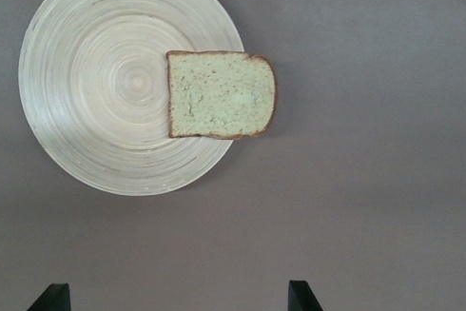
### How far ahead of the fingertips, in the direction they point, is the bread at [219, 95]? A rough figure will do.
Around 0.32 m

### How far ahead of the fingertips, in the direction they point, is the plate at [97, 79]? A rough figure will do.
Around 0.36 m

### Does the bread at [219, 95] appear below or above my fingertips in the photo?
Above

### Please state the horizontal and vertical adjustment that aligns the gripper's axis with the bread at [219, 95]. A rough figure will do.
Right by 0.03 m, up by 0.10 m

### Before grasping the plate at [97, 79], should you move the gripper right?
No

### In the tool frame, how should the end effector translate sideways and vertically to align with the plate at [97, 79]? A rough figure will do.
Left by 0.14 m, up by 0.13 m

